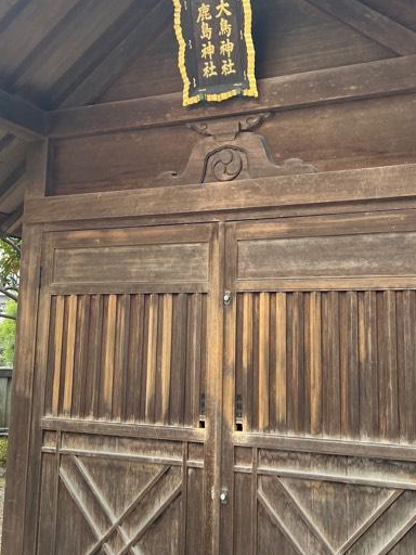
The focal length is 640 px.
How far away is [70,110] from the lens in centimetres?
420

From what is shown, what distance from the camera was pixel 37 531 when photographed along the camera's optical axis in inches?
157

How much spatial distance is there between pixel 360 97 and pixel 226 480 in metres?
2.19

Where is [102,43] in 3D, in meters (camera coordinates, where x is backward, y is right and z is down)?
(-4.09, -0.69, -1.52)

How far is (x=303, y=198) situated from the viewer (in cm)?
344

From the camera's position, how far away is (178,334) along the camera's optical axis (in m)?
3.75

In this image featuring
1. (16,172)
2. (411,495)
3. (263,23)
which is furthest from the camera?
(16,172)

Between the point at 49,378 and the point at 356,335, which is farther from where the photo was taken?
the point at 49,378

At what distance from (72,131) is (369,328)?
2.29 metres

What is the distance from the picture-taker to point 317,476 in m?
3.33

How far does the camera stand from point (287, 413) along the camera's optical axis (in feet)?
11.3

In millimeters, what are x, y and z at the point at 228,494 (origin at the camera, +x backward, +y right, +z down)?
(-3508, 108, 1155)

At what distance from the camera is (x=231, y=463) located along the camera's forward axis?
3528mm

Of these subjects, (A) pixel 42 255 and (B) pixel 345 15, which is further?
(A) pixel 42 255

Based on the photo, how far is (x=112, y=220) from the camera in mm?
3987

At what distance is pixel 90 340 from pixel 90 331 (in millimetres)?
60

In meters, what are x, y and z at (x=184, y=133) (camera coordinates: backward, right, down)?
(-3.88, -0.14, -0.88)

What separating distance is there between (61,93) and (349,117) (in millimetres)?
1963

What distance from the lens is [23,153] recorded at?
4.96 metres

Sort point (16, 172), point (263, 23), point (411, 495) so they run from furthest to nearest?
point (16, 172) > point (263, 23) > point (411, 495)

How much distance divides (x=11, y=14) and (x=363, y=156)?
216cm

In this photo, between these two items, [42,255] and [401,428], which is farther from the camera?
[42,255]

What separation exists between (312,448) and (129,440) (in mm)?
1100
